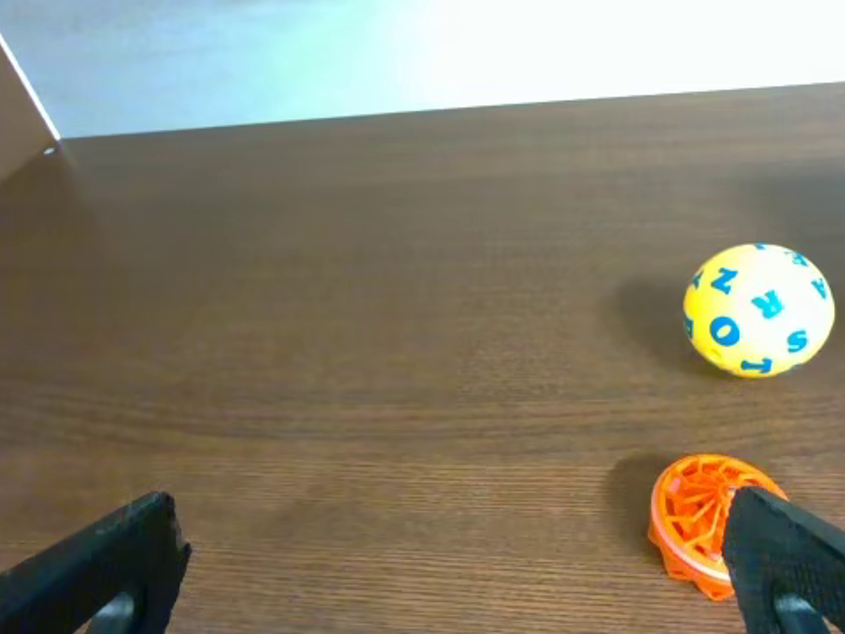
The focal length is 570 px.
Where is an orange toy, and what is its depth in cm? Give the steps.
Location: (701, 478)
Edge pixels: (672, 577), (737, 460)
Size in the image = √((737 − 672)² + (577 − 460)²) = 134 px
Physical size ≈ 5.3 cm
Depth = focal length × physical size ÷ size in the image = 570 × 5.3 ÷ 134 = 22.5 cm
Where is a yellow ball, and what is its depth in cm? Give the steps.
Location: (757, 296)
Edge pixels: (758, 243), (758, 377)
Size in the image = 377 − 243 = 134 px
Physical size ≈ 6.3 cm
Depth = focal length × physical size ÷ size in the image = 570 × 6.3 ÷ 134 = 26.8 cm
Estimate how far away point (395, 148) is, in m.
0.538
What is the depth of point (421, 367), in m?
0.323
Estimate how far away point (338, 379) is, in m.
0.323
